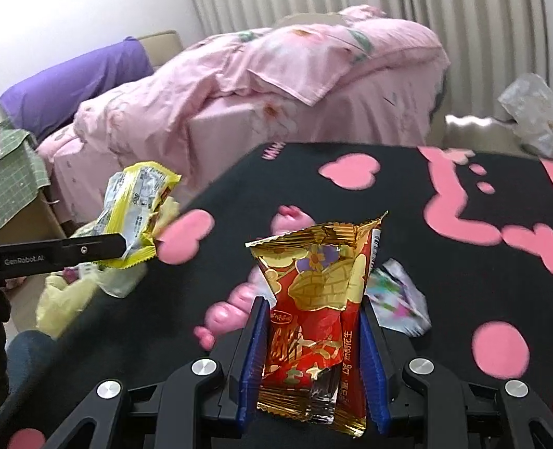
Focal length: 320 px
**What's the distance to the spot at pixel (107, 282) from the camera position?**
About 11.3 in.

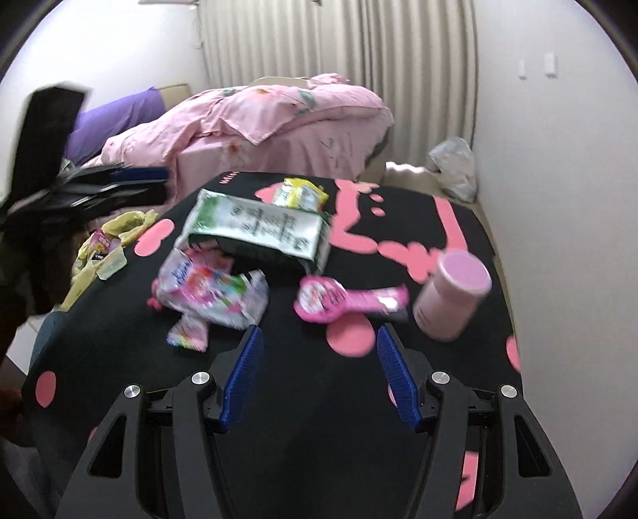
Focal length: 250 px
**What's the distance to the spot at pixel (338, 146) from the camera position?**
About 25.2 in.

